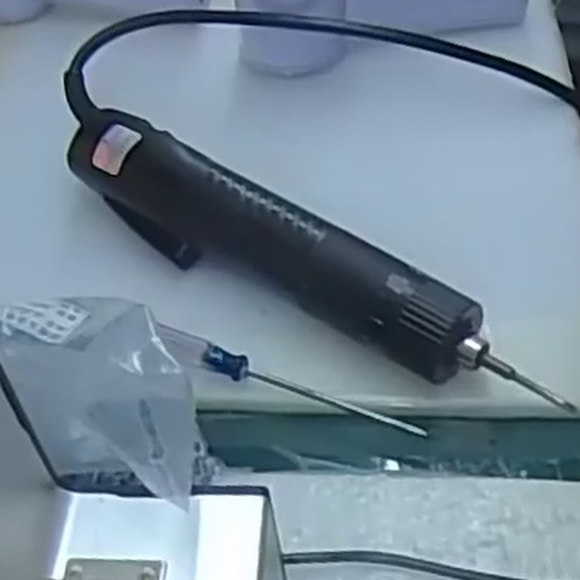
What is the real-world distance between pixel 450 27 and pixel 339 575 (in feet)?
1.01

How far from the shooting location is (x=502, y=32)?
1.678ft

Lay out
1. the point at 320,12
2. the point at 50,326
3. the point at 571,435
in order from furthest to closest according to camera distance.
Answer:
the point at 320,12 > the point at 571,435 > the point at 50,326

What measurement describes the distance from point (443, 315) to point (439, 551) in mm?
81

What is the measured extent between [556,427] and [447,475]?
1.80 inches

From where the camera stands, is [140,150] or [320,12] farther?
[320,12]

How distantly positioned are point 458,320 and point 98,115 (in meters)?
0.20

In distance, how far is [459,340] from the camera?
13.68 inches

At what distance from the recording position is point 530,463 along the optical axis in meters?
0.34

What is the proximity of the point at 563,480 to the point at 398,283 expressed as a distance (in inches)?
3.45

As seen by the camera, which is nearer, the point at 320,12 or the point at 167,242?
the point at 167,242

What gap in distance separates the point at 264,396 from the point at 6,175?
7.94 inches

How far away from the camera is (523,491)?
0.33 metres

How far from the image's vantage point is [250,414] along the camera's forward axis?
36.7 cm

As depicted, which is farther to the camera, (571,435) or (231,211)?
(231,211)

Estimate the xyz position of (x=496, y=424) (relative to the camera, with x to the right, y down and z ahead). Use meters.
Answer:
(0.075, 0.049, 0.356)

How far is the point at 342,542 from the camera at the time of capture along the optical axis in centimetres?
32.0

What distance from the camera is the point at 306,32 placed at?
18.61 inches

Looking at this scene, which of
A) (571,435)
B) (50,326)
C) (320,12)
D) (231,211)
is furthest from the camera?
(320,12)

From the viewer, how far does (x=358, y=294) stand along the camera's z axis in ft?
1.17

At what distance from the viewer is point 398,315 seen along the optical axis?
350 mm

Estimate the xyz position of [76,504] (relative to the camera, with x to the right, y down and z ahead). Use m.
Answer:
(-0.056, 0.056, 0.256)

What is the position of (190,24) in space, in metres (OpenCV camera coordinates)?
(-0.050, -0.132, 0.475)
